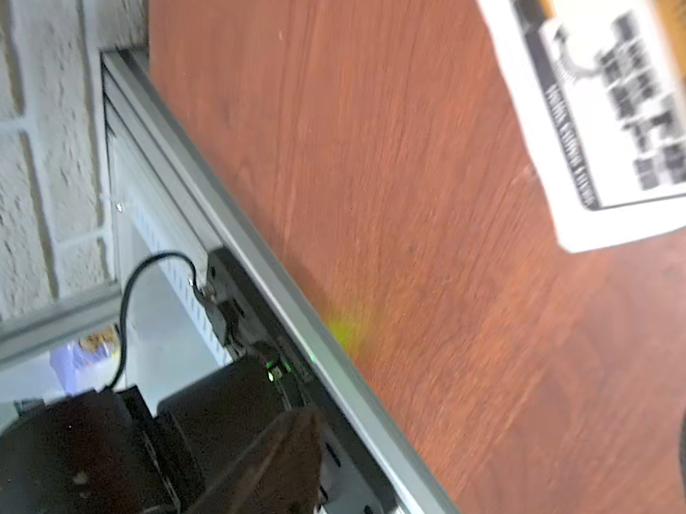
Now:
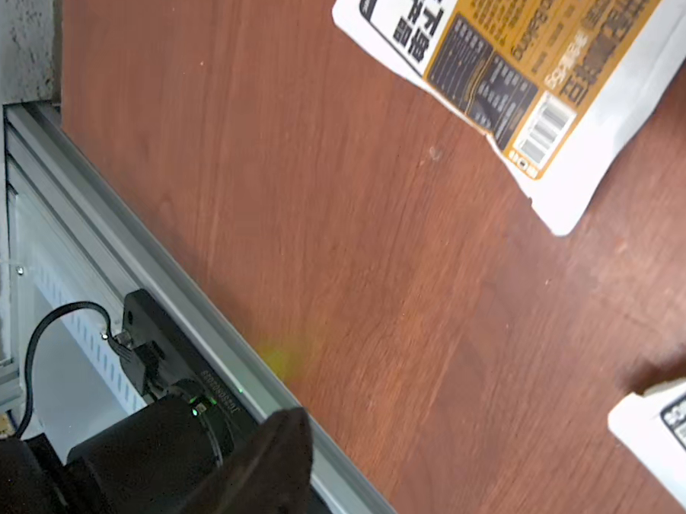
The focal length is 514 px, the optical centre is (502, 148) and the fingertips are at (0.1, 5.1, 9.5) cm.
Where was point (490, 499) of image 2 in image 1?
out of view
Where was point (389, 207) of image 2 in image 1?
[473, 221]
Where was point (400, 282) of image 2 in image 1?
[480, 299]
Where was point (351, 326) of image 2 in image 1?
[426, 330]
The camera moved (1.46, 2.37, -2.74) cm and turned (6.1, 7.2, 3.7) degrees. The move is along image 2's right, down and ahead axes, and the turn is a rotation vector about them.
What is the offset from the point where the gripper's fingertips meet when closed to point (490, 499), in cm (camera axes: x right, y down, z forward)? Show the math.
Same point in image 1: out of view, so can't triangulate
Depth by eye ≈ 21.3 cm
Right of the camera ≈ -0.5 cm
Down from the camera ≈ 13.6 cm
From the fingertips = (right, down, depth) - fingertips = (-0.5, 13.6, 21.3) - (0.1, 5.1, 9.5) = (-0.6, 8.5, 11.8) cm
If I closed now, would that point be between the fingertips? no
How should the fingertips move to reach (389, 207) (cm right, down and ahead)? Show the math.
Same point in image 1: (473, 221)
Lens distortion: small
Corrected for the turn = (473, 221) rotated by (-6.1, -7.2, -3.7) degrees = (413, 283)
Parallax in y = 283 - 207 = 76 px
Pixels from centre = 283 - 148 = 135 px
Depth = (focal length × move down - pixels from centre × move ahead) / parallax = (514 × 2.37 - 135 × (-2.74)) / 76 = (1218.18 - (-369.9)) / 76 = 1588.08 / 76 = 20.9 cm
Right of the camera ≈ -4.6 cm
Down from the camera ≈ 2.2 cm
From the fingertips = (right, down, depth) - fingertips = (-4.6, 2.2, 20.9) - (0.1, 5.1, 9.5) = (-4.7, -2.9, 11.4) cm
If I closed now, would that point be between the fingertips? no
